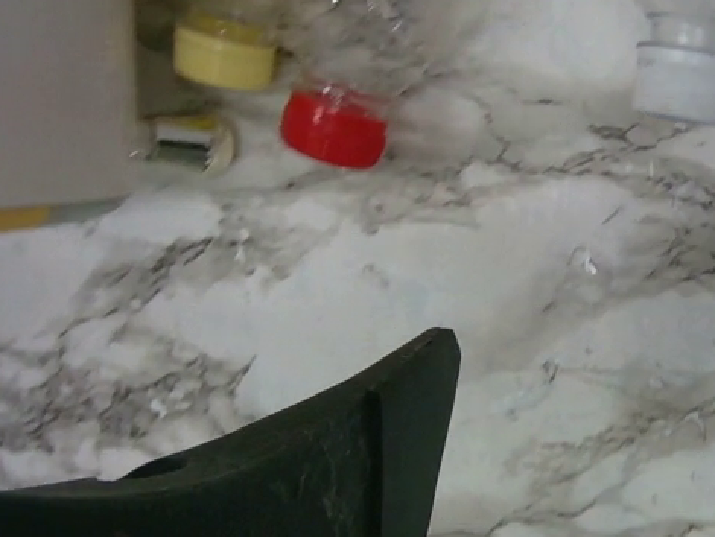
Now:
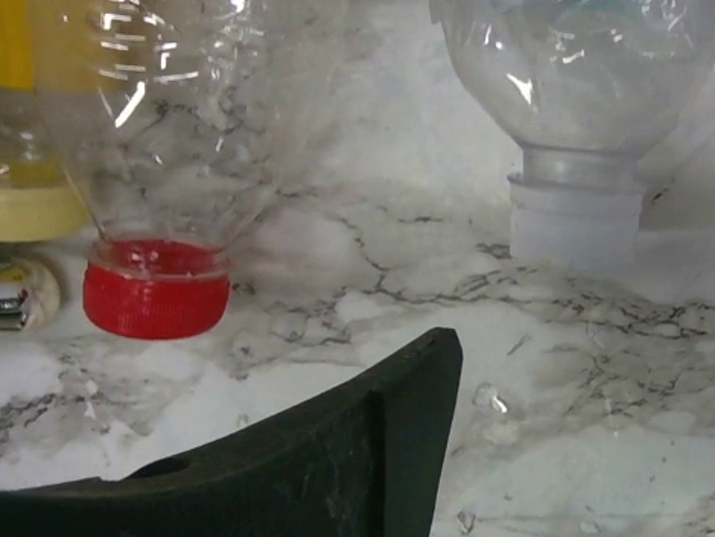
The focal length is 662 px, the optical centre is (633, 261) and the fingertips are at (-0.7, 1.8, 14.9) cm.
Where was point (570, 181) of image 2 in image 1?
[692, 43]
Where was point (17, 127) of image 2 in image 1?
out of view
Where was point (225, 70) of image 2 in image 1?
out of view
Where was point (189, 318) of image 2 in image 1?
[357, 151]
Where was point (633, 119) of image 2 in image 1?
out of view
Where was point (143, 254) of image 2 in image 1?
[334, 90]
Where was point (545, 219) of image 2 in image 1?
[668, 74]
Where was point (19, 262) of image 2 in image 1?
[210, 116]
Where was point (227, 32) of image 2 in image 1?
out of view
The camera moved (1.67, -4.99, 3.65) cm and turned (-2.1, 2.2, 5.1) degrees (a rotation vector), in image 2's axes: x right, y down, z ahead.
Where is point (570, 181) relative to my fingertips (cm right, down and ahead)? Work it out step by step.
Match in image 1: (692, 43)
Lens distortion: small
With the camera's turn undone = (692, 43) rotated by (2.1, -2.2, -5.1) degrees = (646, 13)
Parallax in y = 13 − 181 = -168 px
Pixels from centre = 13 − 261 = -248 px
Depth = (focal length × move down − pixels from centre × move ahead) / parallax = (662 × (-4.99) − (-248) × 3.65) / (-168) = (-3303.38 − (-905.2)) / (-168) = -2398.18 / (-168) = 14.3 cm
Right of the camera = (x − centre x) × depth / focal length = (570 − 633) × 14.3 / 662 = -1.4 cm
Down from the camera = (y − centre y) × depth / focal length = (181 − 261) × 14.3 / 662 = -1.7 cm
From the fingertips = (right, down, depth) − fingertips = (-1.4, -1.7, 14.3) − (-0.7, 1.8, 14.9) = (-0.7, -3.5, -0.6) cm
Between the fingers? no
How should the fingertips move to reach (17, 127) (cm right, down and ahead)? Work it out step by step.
Match in image 1: out of view, so can't triangulate
Estimated depth ≈ 17.7 cm
Right of the camera ≈ -16.7 cm
Down from the camera ≈ -3.7 cm
From the fingertips = (right, down, depth) − fingertips = (-16.7, -3.7, 17.7) − (-0.7, 1.8, 14.9) = (-16.0, -5.5, 2.8) cm
Between the fingers? no
